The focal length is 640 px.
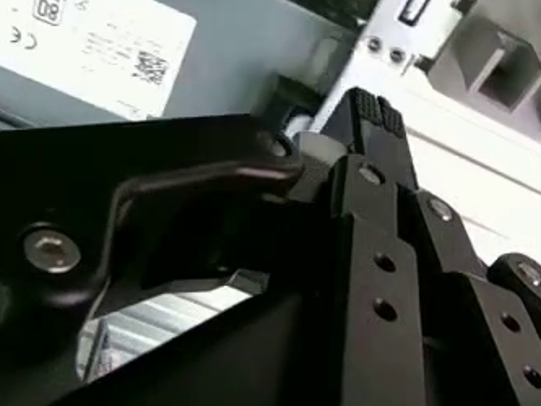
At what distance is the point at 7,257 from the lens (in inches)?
2.78

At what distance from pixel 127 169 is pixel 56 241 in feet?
0.06

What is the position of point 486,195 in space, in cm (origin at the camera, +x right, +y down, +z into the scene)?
(14.0, -0.5, 40.5)

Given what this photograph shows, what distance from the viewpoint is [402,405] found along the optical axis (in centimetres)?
7.0

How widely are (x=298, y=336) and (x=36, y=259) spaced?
0.111 feet

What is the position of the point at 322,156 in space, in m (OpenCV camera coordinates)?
(0.011, -0.010, 0.133)

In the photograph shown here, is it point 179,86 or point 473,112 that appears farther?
point 473,112

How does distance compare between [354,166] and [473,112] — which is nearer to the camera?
[354,166]

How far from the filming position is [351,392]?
6.8cm

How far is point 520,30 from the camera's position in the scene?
335 millimetres

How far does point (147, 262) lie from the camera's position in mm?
102

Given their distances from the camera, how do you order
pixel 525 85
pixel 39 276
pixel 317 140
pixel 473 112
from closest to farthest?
pixel 39 276 < pixel 317 140 < pixel 525 85 < pixel 473 112

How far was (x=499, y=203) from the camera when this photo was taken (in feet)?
1.34

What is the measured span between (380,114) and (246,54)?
0.06 m

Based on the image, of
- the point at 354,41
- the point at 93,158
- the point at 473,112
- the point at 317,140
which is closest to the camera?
the point at 93,158

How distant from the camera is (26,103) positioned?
0.717 feet

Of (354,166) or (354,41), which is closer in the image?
(354,166)

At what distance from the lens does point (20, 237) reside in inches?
2.90

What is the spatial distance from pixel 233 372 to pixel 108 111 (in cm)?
15.8

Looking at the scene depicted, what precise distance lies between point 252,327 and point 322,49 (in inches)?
5.08

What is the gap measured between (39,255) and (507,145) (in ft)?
1.17

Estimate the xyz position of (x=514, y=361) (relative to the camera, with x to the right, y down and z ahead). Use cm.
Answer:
(3.3, 2.1, 8.4)

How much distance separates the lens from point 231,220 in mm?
110
